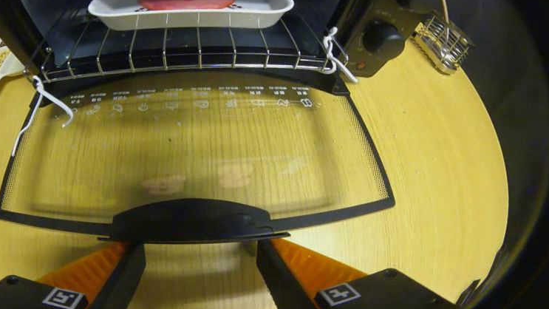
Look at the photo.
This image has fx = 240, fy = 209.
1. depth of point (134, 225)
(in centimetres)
10.5 cm.
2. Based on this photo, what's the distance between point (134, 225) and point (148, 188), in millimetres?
53 mm.
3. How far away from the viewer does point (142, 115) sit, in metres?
0.169 m.
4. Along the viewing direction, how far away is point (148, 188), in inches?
6.0 in.
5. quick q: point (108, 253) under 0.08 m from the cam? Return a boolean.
False
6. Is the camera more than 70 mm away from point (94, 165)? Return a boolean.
True
